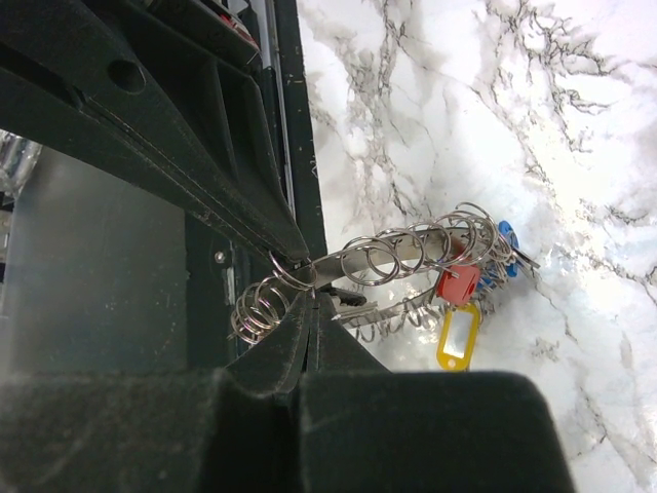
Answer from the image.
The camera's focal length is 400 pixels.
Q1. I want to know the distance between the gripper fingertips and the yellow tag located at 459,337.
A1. 16.0 cm

